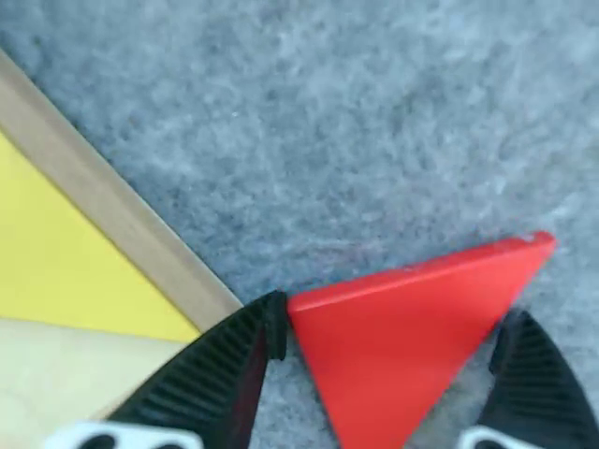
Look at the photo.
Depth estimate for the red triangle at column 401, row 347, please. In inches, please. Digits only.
5
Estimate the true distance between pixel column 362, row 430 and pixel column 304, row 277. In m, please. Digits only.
0.05
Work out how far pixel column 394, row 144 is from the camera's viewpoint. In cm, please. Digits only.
11
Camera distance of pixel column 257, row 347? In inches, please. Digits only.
4
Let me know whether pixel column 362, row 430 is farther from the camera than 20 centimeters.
no
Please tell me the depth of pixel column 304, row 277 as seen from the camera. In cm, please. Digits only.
13
